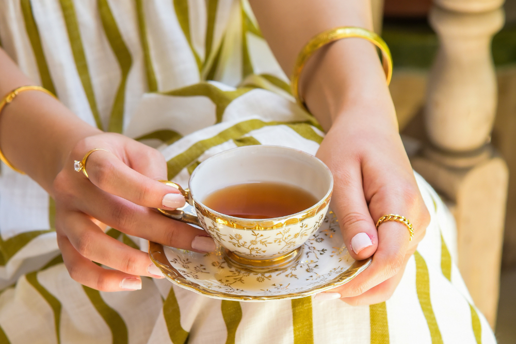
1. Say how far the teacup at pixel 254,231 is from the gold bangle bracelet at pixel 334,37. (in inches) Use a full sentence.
Between the teacup at pixel 254,231 and the gold bangle bracelet at pixel 334,37, the distance is 8.2 in.
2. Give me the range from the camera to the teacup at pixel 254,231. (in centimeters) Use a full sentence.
The teacup at pixel 254,231 has a depth from the camera of 41.4 cm.
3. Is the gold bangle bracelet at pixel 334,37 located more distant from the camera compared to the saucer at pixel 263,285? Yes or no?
Yes
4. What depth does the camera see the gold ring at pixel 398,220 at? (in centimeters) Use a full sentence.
From the viewpoint of this photo, the gold ring at pixel 398,220 is 43.3 cm away.
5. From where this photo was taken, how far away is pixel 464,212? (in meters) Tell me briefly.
Along the camera's viewing axis, pixel 464,212 is 0.747 m out.
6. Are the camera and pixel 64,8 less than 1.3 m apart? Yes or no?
Yes
